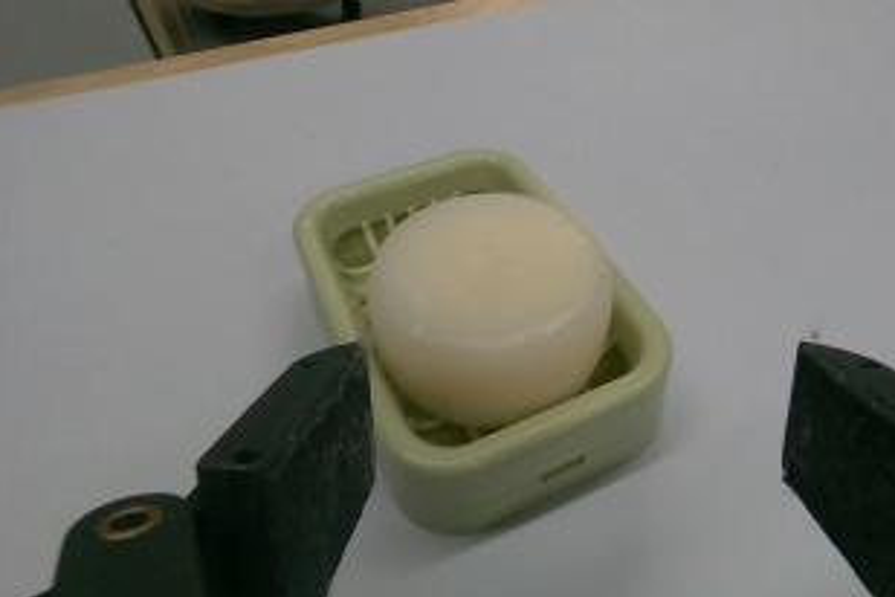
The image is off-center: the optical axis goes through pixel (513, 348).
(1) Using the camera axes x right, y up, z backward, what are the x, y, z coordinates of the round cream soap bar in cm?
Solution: (-0.5, 1.0, -15.7)
